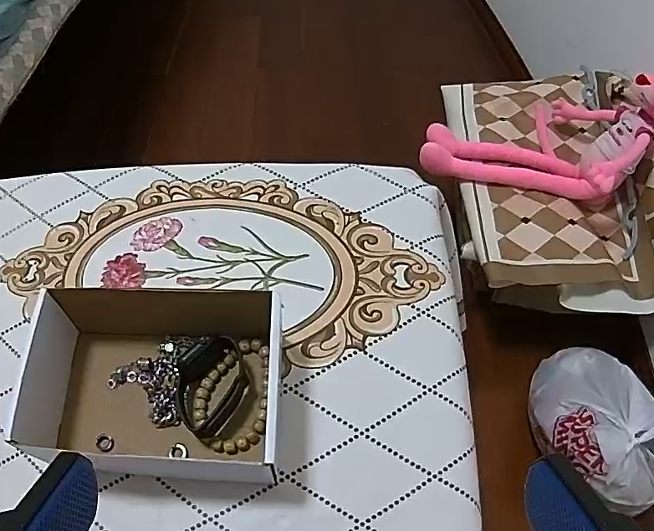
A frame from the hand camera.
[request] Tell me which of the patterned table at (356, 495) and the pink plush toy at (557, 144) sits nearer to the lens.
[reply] the patterned table
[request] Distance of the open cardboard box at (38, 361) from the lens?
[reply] approx. 12.7 inches
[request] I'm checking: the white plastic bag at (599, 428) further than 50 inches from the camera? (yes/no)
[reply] no
